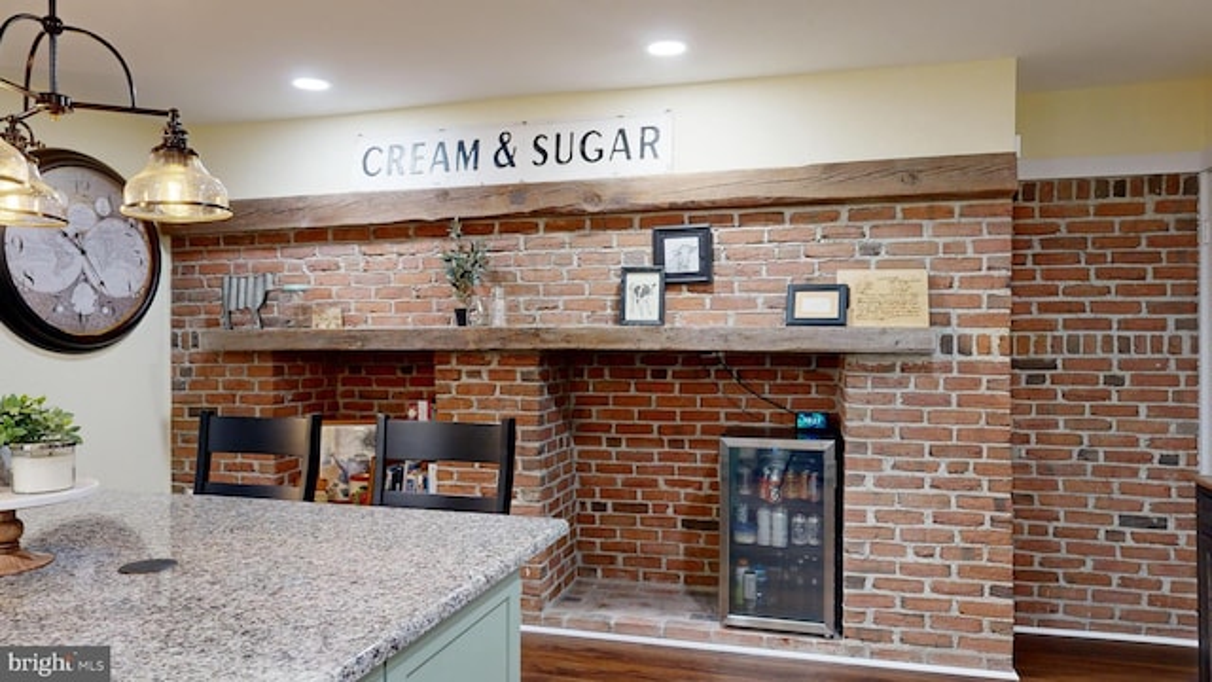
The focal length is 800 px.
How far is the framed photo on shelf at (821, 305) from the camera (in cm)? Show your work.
Opposite edges: (786, 305), (848, 305)
Physical span ≈ 24.1 cm
Apparent span = 848 − 786 = 62 px
Depth = focal length × physical span / apparent span = 800 × 24.1 / 62 = 311.0 cm
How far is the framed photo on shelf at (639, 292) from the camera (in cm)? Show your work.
Opposite edges: (642, 267), (642, 325)
Physical span ≈ 24.4 cm
Apparent span = 325 − 267 = 58 px
Depth = focal length × physical span / apparent span = 800 × 24.4 / 58 = 336.6 cm
